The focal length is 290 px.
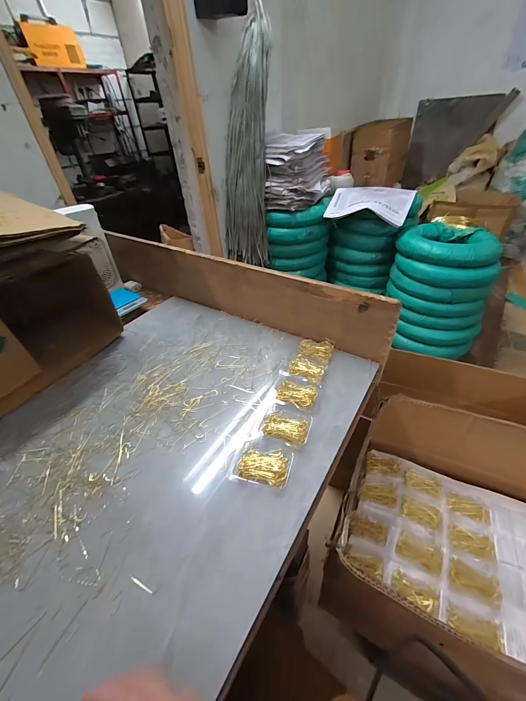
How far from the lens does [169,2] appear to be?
1.046 meters

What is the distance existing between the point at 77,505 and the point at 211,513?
19.5cm

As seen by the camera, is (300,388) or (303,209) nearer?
(300,388)

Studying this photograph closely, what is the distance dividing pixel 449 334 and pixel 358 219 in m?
0.738

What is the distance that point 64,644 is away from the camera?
30.3 centimetres

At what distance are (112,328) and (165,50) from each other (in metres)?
1.269

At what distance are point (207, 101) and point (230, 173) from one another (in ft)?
0.933

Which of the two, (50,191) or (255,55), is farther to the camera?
(255,55)

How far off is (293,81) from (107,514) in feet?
8.715

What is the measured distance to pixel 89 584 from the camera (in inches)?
13.38

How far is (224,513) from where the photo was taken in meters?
0.392

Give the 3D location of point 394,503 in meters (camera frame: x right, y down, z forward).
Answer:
(0.270, 0.314, 0.598)

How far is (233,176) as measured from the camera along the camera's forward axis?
1.441 m

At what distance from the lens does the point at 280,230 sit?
1.574m

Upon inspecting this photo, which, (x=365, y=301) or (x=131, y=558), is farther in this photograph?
(x=365, y=301)

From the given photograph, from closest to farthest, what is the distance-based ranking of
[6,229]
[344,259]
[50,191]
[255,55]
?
1. [6,229]
2. [50,191]
3. [255,55]
4. [344,259]

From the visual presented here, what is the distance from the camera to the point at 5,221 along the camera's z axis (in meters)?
0.499

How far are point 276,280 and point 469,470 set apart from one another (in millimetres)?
622

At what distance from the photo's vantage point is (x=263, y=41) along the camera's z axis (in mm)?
1273

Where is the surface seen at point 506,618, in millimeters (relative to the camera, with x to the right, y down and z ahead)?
(391, 430, 468)

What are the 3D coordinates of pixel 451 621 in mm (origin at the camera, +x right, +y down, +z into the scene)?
(295, 424, 456)

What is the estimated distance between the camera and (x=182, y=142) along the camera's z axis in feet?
4.630

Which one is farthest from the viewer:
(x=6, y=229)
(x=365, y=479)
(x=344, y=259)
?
(x=344, y=259)
